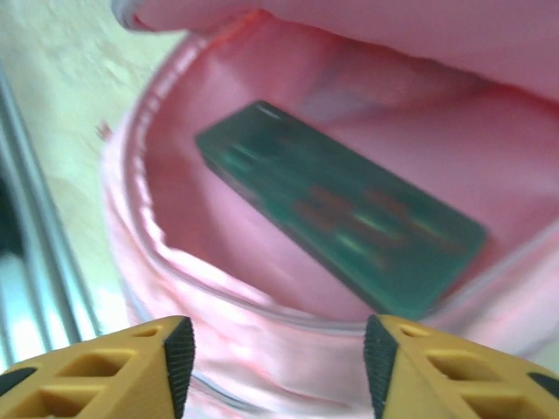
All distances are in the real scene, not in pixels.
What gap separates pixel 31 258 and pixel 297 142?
259 millimetres

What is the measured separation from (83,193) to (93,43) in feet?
0.639

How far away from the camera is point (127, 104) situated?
36.3 cm

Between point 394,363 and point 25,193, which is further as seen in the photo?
point 25,193

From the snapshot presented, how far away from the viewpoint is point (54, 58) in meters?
0.390

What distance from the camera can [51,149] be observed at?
344 mm

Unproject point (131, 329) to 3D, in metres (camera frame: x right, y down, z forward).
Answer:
(-0.035, 0.029, 0.081)

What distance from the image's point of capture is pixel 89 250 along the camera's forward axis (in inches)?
11.97

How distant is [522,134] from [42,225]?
402 mm

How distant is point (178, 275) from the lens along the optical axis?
0.175 meters

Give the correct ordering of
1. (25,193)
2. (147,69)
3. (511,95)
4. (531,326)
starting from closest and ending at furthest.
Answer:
(531,326), (511,95), (25,193), (147,69)

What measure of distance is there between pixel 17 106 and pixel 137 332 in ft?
1.319

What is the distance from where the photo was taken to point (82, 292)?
290 millimetres

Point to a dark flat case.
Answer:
(341, 209)

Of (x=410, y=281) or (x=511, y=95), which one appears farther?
(x=511, y=95)

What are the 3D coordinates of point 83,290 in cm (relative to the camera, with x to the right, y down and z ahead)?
(-16.5, 7.1, 29.1)

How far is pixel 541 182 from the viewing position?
22.0 cm

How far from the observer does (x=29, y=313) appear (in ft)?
0.935
